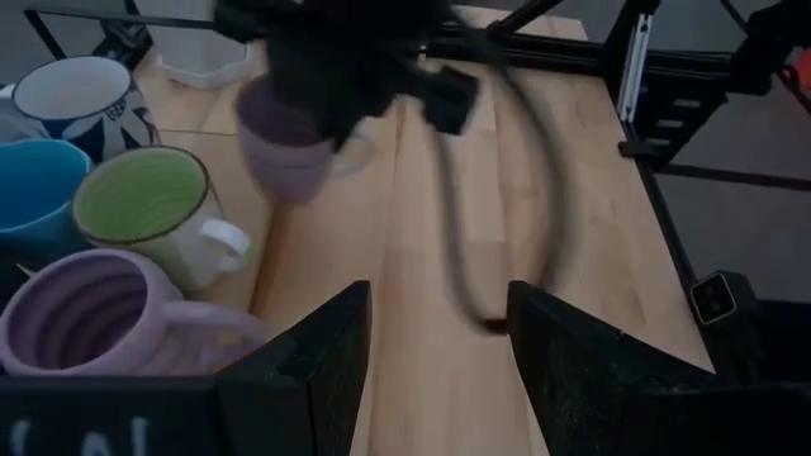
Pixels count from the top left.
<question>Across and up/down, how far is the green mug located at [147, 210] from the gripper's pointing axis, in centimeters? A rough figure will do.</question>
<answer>21 centimeters to the left and 4 centimeters down</answer>
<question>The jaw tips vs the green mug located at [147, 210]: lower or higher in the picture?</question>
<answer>lower</answer>
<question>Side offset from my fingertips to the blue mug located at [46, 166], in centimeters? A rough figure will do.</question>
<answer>29 centimeters to the left</answer>
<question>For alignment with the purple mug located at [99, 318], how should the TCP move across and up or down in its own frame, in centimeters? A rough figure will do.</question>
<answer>22 centimeters to the left and 9 centimeters down</answer>
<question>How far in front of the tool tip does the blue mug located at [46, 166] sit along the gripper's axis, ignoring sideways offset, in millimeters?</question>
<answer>217 millimeters</answer>
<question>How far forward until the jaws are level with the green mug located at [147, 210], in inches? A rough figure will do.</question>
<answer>8 inches</answer>
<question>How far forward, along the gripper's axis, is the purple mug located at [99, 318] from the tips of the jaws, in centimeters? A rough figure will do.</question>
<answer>14 centimeters</answer>
